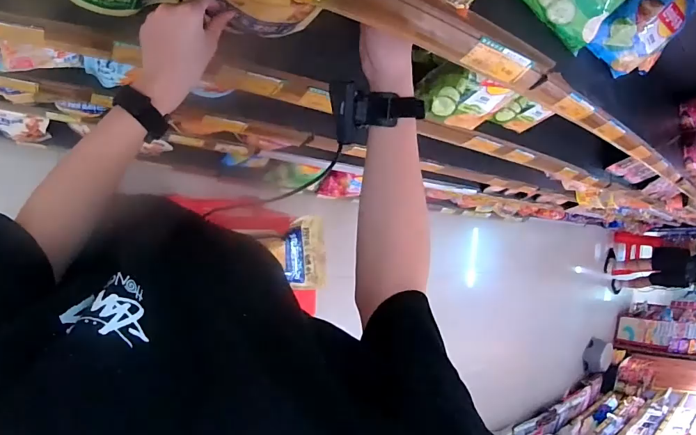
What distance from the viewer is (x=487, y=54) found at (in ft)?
1.22

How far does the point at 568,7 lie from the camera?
37.2cm

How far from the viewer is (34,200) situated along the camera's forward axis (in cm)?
31.3

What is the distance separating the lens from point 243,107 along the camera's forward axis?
2.788 ft

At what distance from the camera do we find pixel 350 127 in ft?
1.53

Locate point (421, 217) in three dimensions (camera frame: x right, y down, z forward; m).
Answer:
(0.078, 0.001, 0.450)

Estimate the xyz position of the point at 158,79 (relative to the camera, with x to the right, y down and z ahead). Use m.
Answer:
(-0.169, -0.124, 0.345)

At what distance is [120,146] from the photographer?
345 mm

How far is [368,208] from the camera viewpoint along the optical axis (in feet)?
1.48

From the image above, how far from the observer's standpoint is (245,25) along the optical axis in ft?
1.41

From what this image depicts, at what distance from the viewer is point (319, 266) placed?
3.390 ft
